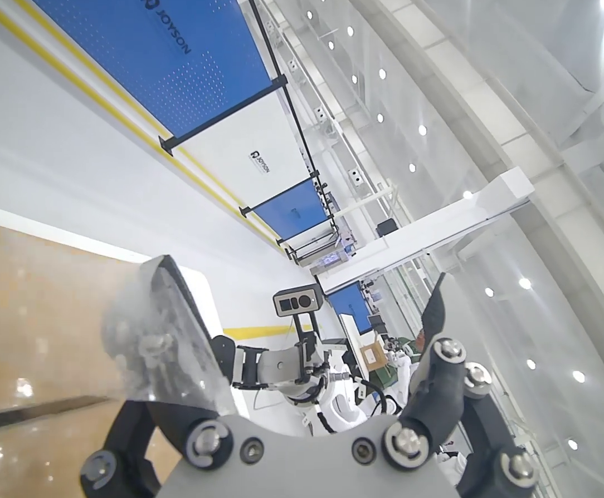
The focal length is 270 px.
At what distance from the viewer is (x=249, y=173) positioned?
3.066 m

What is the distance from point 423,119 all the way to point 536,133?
7.141ft

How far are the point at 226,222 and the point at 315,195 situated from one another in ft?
4.619

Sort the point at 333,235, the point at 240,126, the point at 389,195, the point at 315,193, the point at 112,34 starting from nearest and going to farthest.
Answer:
the point at 112,34
the point at 240,126
the point at 315,193
the point at 333,235
the point at 389,195

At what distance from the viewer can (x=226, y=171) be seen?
9.544 feet

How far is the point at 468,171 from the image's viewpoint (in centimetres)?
529.0

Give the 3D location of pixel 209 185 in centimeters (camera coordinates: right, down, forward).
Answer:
(-99.2, -68.5, 291.8)

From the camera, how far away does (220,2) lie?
159.4cm

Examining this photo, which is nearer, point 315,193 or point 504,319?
point 315,193

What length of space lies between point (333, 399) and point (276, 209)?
12.035 feet

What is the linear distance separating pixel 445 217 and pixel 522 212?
132.6 centimetres

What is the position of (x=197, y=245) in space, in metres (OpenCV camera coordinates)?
(-0.833, -0.027, 2.143)

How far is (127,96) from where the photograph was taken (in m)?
2.046

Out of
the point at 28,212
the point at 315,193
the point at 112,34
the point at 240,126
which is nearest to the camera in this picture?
the point at 28,212

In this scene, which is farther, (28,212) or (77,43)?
(77,43)

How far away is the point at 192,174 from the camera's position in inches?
104.16

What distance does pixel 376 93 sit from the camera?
20.852 feet

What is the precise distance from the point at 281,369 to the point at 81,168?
160.0 centimetres

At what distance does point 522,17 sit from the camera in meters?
3.658

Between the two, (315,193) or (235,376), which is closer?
(235,376)

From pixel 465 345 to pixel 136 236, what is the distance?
173.2cm

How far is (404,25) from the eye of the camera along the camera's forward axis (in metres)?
5.457

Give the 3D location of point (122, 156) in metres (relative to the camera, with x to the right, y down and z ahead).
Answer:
(-1.158, -0.596, 1.728)
